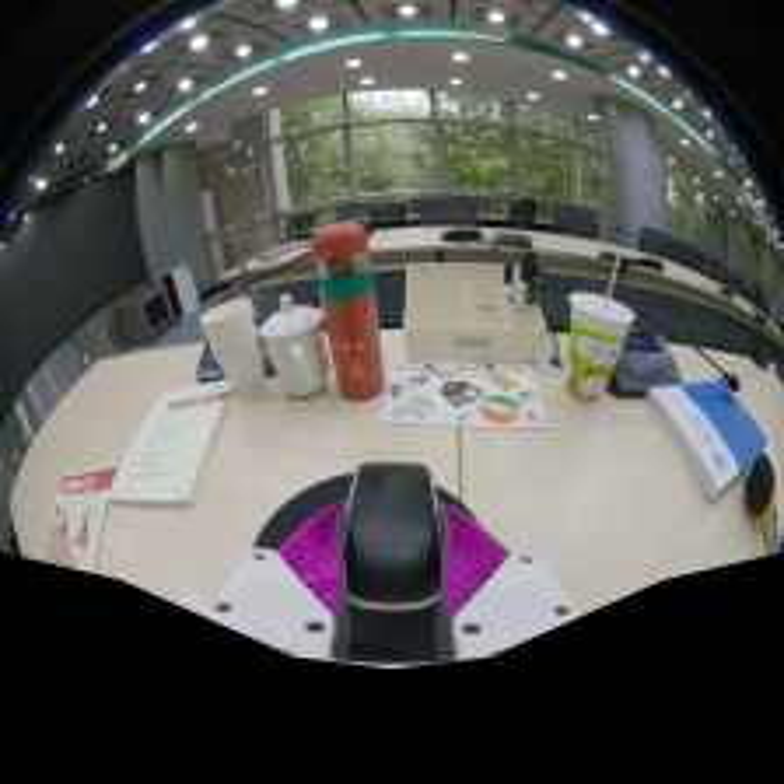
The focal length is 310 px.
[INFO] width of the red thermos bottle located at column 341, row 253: 58 millimeters
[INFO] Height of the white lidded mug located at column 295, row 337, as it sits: 123 millimeters
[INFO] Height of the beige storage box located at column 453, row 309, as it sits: 113 millimeters
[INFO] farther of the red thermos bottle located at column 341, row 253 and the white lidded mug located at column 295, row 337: the white lidded mug
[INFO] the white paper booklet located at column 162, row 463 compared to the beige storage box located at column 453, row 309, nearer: the white paper booklet
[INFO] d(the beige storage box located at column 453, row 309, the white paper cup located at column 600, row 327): 241 millimeters
